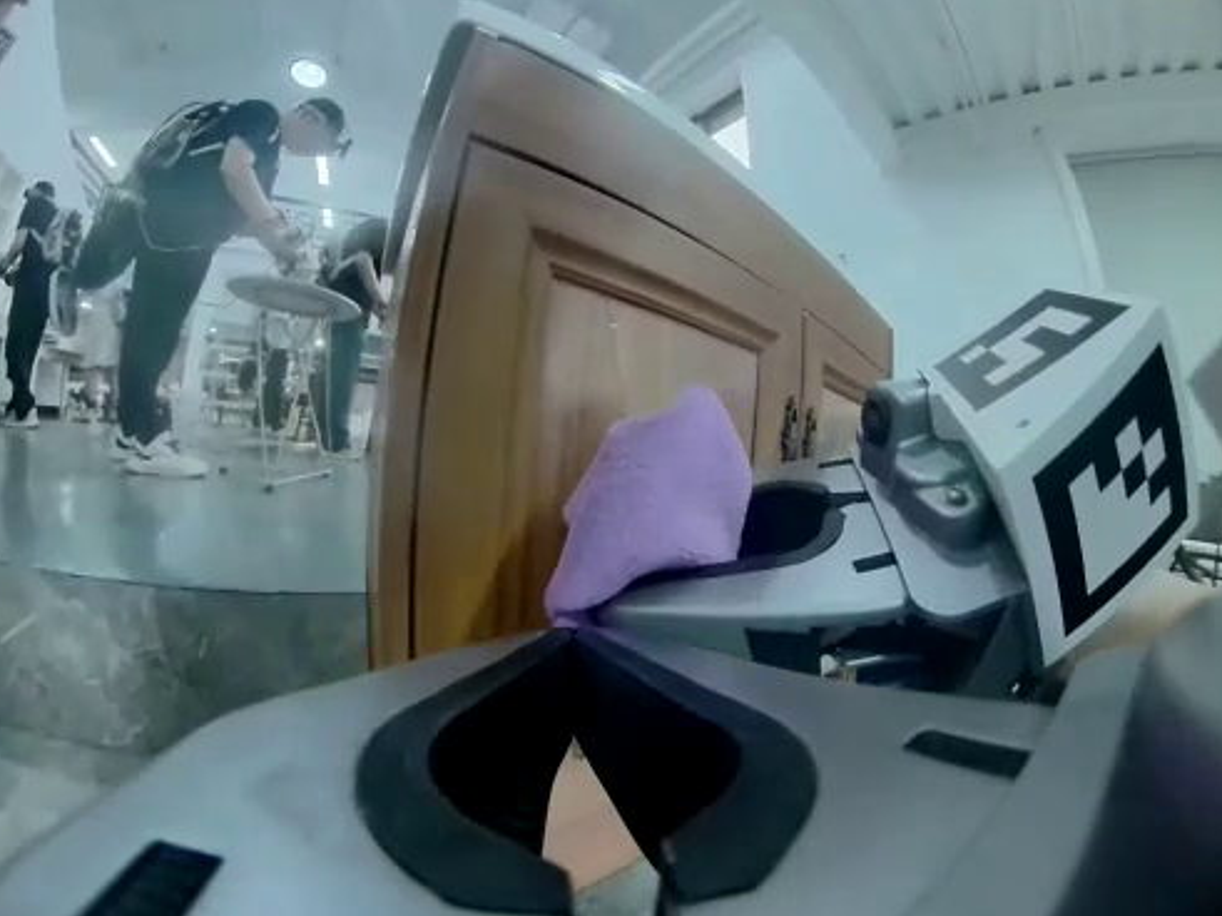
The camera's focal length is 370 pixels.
(1) will need to grip the cloth, how wide is it
Solution: 5.3cm
